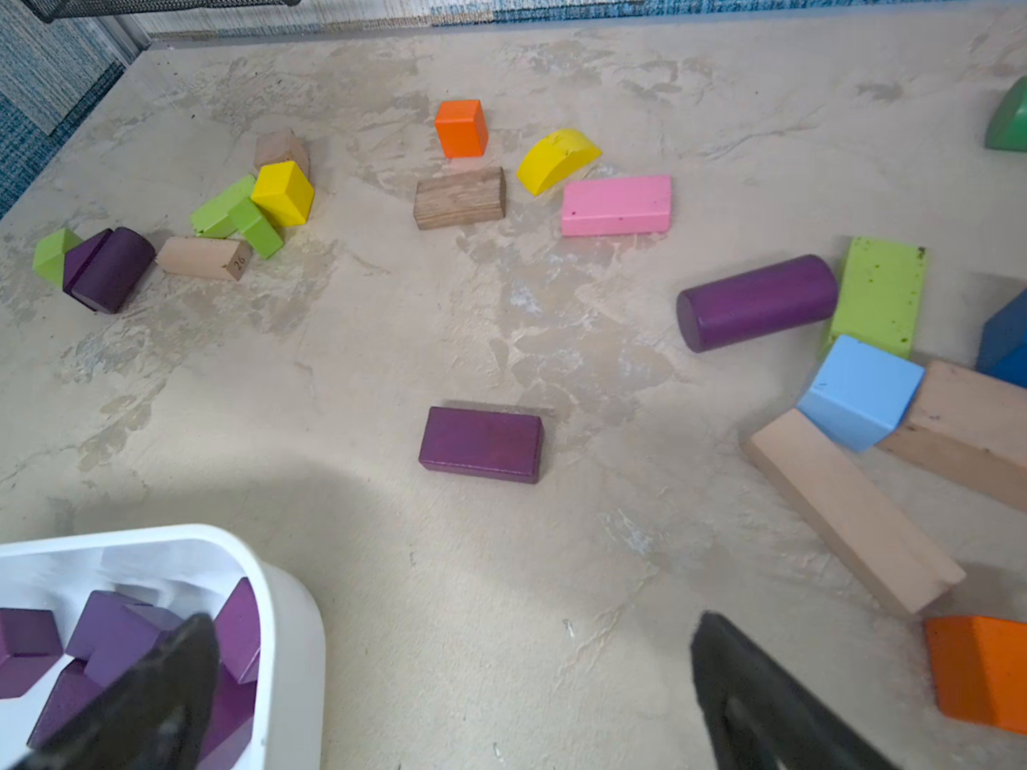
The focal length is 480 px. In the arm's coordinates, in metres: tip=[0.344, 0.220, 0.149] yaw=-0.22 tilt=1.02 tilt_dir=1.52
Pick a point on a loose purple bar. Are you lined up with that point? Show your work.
Loose purple bar: at (479, 445)
Going straight down, the gripper lands at: (540, 669)
Error right in the picture ≈ -0.020 m
Error up in the picture ≈ 0.091 m
Picture right, in the arm's axes = (cos(yaw), sin(yaw)) = (cos(-0.22), sin(-0.22)) = (0.976, -0.218)
Picture up, in the arm's axes = (-sin(yaw), cos(yaw)) = (0.218, 0.976)
Move = error right * picture right + error up * picture up = -0.020 * (0.976, -0.218) + 0.091 * (0.218, 0.976) = (0.000, 0.093) m
New position = tip + move = (0.344, 0.220) + (0.000, 0.093) = (0.344, 0.313) m
Length of the move = sqrt(0.000^2 + 0.093^2) = 0.093 m
Lined up (within 0.02 m)? 0.093 >= 0.02, so no
